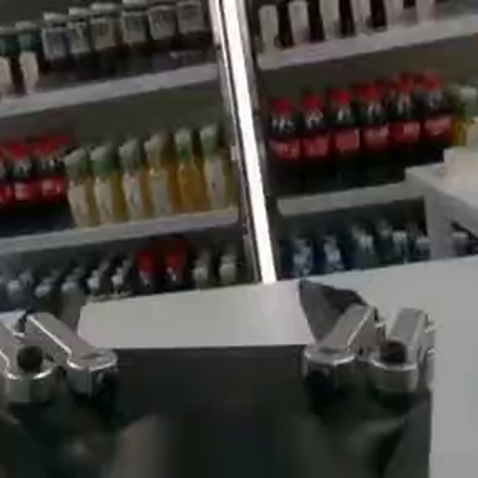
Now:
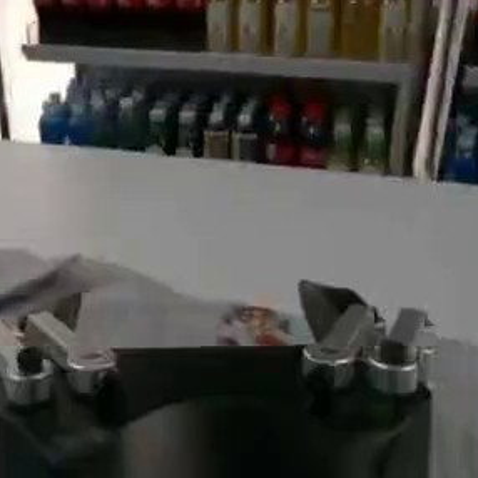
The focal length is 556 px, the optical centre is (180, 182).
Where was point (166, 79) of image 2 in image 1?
[49, 259]
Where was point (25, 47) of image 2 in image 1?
out of view
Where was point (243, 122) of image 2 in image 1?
[117, 282]
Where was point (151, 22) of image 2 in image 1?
[23, 213]
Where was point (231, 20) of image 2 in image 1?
[89, 199]
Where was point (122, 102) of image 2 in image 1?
[10, 286]
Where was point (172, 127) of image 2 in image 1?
[59, 299]
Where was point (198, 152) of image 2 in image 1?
hidden
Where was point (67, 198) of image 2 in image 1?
out of view
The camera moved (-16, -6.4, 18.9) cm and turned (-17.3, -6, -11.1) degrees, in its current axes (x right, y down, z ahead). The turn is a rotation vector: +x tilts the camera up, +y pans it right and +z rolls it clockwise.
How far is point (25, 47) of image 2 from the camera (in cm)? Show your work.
Match in image 1: out of view, so can't triangulate
Depth by eye ≈ 133.6 cm
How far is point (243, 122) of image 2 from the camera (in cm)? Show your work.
Match in image 1: (117, 282)
Lens distortion: small
Without the rotation = (117, 282) rotated by (17.3, 6, 11.1) degrees = (174, 105)
Shift in x = 174 - 243 = -69 px
Pixels from centre = 174 - 180 = -6 px
Depth = (focal length × move right - pixels from centre × move ahead) / shift = (556 × (-16) - (-6) × 18.9) / (-69) = (-8896 - (-113.4)) / (-69) = -8782.6 / (-69) = 127.3 cm
